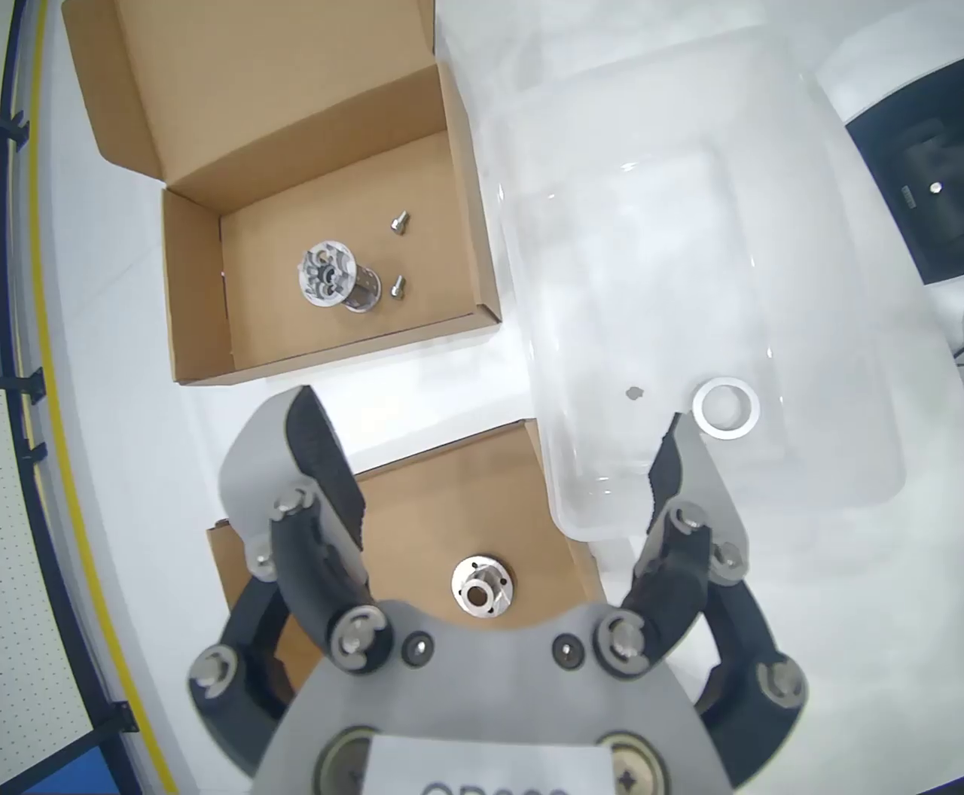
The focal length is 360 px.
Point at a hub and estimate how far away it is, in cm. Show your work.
Position in the image: (483, 586)
Edges: (467, 557), (497, 616)
Size in the image = sqrt((497 - 467)^2 + (616 - 557)^2) = 66 px
True size ≈ 5.6 cm
Depth = focal length * true size / size in the image = 360 * 5.6 / 66 = 30.5 cm
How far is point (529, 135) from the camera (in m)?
0.322
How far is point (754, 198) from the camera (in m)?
0.277
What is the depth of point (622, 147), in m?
0.303
